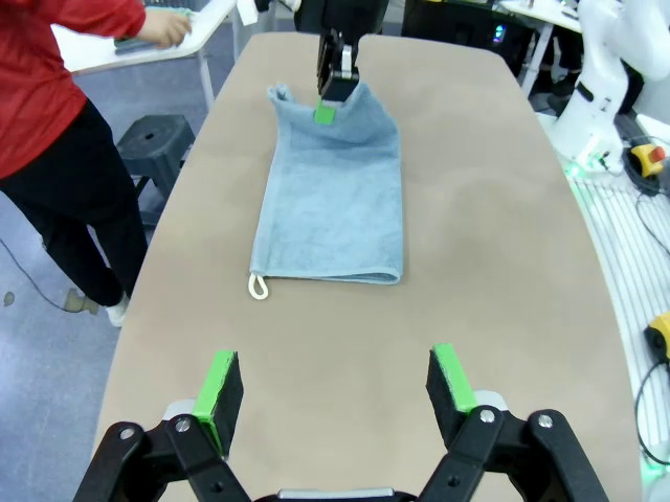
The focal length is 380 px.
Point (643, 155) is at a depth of 0.728 m.
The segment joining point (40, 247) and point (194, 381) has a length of 1.747 m.
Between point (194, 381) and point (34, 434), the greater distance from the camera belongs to point (34, 434).
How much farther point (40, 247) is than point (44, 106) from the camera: 0.983 m.
